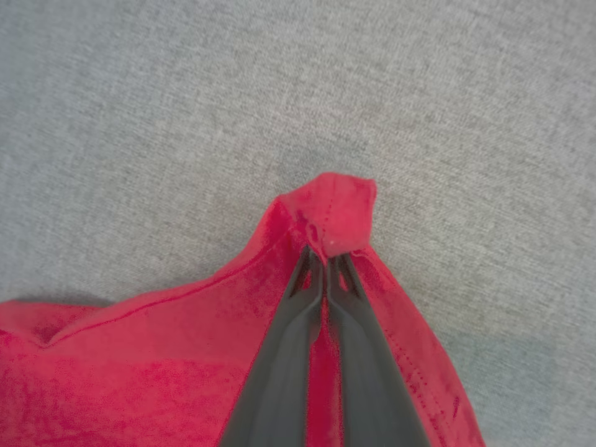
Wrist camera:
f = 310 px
Query: Find the depth of the spot at (162, 173). Measure in inches. Tell me briefly.
Result: Its depth is about 4.7 in.
Query: Checking: how far is the spot at (162, 173) from the spot at (311, 71)? Measure in inches. Tell me briefly.
Result: It comes to 2.7 in.
Query: Estimate depth: the spot at (200, 229). Measure in inches. Tell me briefly.
Result: Its depth is about 4.7 in.
Query: Estimate the camera's range to the spot at (258, 28). Measure in inches. Tell me briefly.
Result: Its depth is about 4.4 in.
Query: Is the gap between the camera and the spot at (440, 108) smaller than 5 in? Yes or no?
Result: yes
Query: Please tell me the depth of the spot at (311, 71) as seen from the camera. Measure in inches. Tell me briefly.
Result: It's roughly 4.3 in from the lens.
Query: Estimate depth: the spot at (528, 194). Measure in inches. Tell me briefly.
Result: 4.1 in.
